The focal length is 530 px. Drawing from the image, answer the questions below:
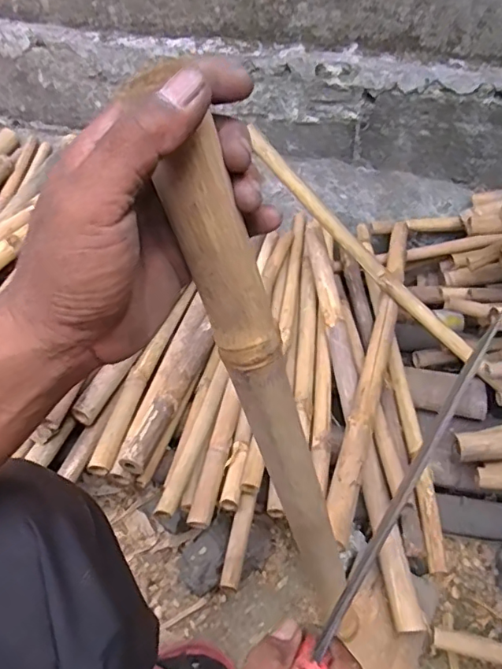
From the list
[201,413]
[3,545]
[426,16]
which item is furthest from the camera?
[426,16]

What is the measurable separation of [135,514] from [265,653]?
1.739 ft

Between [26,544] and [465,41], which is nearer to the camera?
[26,544]

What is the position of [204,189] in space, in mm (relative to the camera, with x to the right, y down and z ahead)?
(-21, -66, 240)

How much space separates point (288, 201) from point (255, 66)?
26.4 cm

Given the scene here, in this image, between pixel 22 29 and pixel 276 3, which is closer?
pixel 276 3

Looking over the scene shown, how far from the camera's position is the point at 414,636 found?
24.72 inches

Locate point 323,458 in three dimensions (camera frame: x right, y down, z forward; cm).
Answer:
(9.9, 17.0, 72.4)

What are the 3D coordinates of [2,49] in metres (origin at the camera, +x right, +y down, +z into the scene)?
(-0.519, -0.597, 1.109)

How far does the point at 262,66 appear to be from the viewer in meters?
1.006

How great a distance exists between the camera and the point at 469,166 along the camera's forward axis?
102.5cm

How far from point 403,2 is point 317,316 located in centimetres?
56.6

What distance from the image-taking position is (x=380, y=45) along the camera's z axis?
96.8 cm

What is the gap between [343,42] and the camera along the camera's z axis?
3.203 feet

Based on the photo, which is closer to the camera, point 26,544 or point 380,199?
point 26,544

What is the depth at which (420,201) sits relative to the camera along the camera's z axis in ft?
3.443

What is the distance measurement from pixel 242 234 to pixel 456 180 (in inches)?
36.47

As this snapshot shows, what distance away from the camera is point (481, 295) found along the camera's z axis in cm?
90.8

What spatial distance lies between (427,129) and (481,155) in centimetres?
11.5

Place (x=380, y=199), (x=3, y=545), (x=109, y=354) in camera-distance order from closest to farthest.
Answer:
(x=109, y=354), (x=3, y=545), (x=380, y=199)

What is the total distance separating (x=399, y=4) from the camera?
92.0 cm

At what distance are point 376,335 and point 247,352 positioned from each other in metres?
0.540

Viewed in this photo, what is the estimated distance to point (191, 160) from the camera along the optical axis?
0.229 metres
